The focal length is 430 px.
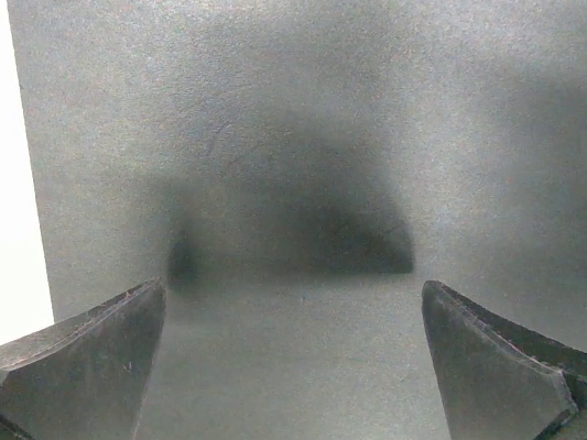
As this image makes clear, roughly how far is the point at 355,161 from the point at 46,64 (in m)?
0.098

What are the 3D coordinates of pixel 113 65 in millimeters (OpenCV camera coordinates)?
(-54, -46, 132)

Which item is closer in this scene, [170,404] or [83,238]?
[83,238]

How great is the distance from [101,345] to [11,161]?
77 millimetres

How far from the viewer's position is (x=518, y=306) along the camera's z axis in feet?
0.549

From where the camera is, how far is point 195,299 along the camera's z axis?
0.165 meters

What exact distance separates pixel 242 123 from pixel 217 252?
4.7 cm

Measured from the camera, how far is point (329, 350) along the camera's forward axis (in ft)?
0.575

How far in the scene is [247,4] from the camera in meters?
0.126

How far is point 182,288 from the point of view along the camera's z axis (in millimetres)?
163

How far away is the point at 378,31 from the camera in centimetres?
12.9

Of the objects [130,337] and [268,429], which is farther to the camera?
[268,429]

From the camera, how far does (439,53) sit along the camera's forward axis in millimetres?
131

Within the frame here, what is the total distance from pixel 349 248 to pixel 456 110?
5.9cm

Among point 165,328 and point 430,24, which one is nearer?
point 430,24

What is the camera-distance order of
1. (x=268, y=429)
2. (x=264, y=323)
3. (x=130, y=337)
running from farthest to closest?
(x=268, y=429), (x=264, y=323), (x=130, y=337)

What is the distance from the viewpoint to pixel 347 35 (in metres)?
0.130

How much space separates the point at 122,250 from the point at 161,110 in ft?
0.172

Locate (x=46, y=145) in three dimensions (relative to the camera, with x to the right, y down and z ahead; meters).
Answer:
(-0.079, -0.024, 0.141)

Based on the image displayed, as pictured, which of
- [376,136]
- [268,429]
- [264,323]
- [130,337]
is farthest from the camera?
[268,429]

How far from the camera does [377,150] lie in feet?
0.469

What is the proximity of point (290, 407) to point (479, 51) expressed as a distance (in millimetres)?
157

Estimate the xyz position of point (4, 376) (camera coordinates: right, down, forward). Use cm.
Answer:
(-4.8, 2.6, 7.3)
